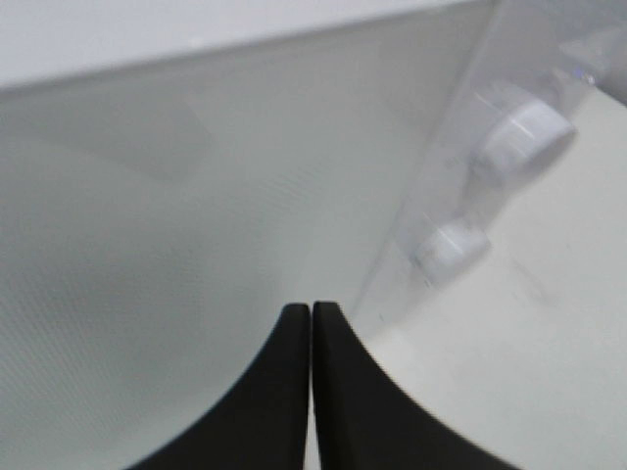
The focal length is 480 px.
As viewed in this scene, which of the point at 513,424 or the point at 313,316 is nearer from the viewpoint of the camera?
the point at 313,316

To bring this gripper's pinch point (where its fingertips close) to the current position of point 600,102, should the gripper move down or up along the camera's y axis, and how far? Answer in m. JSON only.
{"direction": "up", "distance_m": 0.157}

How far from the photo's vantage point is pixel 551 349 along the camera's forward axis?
0.345 meters

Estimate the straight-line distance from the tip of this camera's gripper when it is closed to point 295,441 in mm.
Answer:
56

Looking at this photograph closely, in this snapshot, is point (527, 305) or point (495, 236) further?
point (495, 236)

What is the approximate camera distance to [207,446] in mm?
63

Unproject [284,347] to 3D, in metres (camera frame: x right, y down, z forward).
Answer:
(-0.005, 0.026, 0.094)

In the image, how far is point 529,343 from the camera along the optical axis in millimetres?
346

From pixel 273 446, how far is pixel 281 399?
0.045 ft

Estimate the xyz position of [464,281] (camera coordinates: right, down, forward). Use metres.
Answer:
(0.118, 0.052, 0.375)

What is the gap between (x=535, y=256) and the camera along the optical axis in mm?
397

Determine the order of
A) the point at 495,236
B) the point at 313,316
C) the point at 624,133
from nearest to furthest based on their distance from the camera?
the point at 313,316 → the point at 495,236 → the point at 624,133

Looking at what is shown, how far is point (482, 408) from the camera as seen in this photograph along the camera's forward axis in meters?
0.313

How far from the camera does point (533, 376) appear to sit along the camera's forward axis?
0.330 meters

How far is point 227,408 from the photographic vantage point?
7.4 centimetres

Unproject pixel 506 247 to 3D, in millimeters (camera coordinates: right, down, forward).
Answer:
(161, 28, 400)

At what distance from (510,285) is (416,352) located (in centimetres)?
10.0

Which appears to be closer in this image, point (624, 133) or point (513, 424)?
point (513, 424)

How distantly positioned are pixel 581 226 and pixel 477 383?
188 millimetres

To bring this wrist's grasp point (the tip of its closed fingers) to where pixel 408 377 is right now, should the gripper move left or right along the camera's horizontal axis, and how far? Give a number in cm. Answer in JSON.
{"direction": "right", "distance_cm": 6.4}

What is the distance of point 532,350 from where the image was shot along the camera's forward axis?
343 millimetres

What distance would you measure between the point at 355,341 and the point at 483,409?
0.259 meters

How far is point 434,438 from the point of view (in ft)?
0.213

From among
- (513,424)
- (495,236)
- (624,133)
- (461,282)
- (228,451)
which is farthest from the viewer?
(624,133)

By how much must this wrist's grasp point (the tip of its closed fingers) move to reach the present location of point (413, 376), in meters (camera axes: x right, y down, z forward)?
(0.068, 0.077, 0.202)

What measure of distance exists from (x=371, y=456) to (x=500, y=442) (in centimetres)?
28.7

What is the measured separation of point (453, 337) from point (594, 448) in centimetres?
10.5
